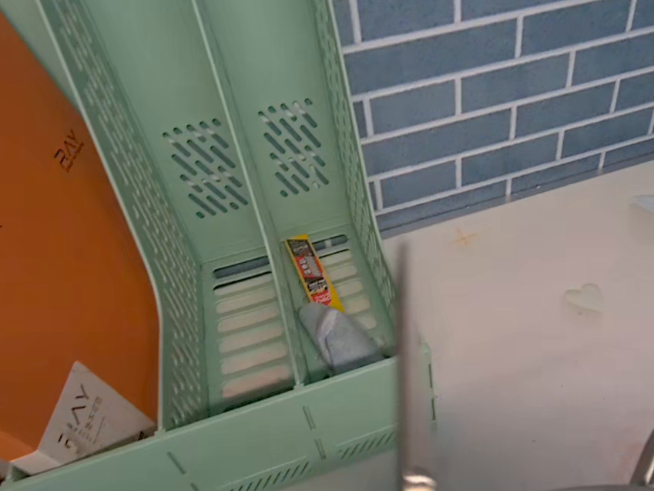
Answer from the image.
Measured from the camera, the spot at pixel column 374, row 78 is 473 millimetres away.
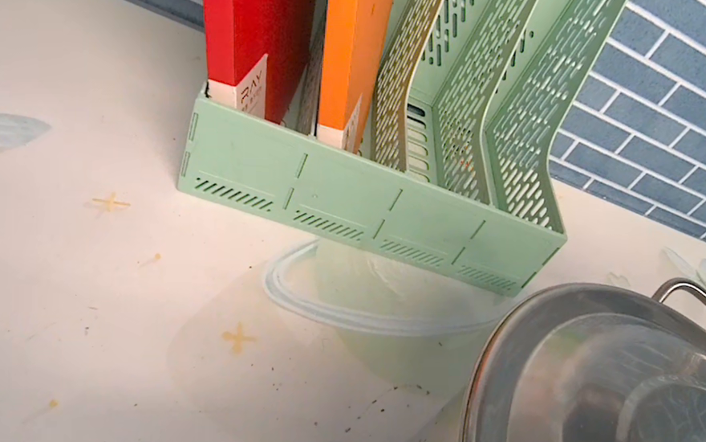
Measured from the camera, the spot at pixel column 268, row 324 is 412 millimetres away.
